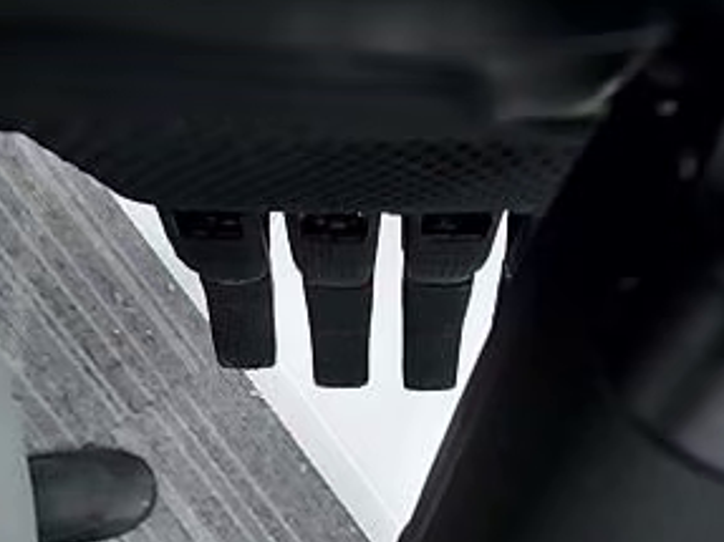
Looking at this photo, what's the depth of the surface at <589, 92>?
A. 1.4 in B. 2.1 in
B. 2.1 in
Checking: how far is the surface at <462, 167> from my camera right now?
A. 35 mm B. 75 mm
B. 75 mm
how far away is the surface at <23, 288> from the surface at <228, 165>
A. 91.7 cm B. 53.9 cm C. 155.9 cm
B. 53.9 cm
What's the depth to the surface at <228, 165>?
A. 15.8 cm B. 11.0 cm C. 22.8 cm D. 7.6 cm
D. 7.6 cm
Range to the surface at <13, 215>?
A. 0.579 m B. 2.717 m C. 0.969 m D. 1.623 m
A. 0.579 m
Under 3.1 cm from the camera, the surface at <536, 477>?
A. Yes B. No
B. No
